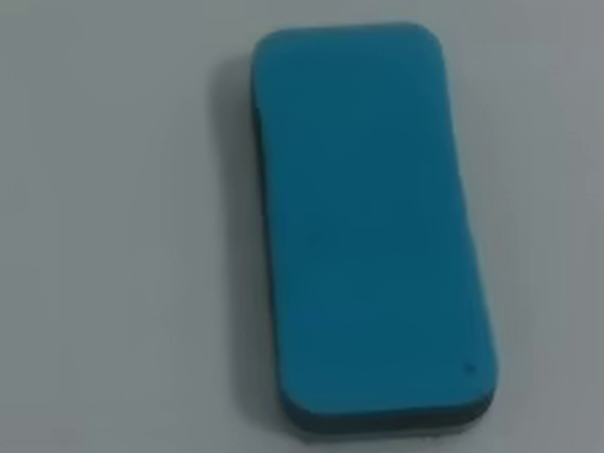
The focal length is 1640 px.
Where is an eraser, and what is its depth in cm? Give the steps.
Position in the image: (365, 222)
Edge pixels: (355, 25), (390, 431)
Apparent span = sqrt((390 - 355)^2 + (431 - 25)^2) = 408 px
Actual span ≈ 10.2 cm
Distance from the camera = focal length * actual span / apparent span = 1640 * 10.2 / 408 = 41.0 cm
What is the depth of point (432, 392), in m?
0.367
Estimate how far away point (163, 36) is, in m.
0.430
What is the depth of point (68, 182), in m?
0.416
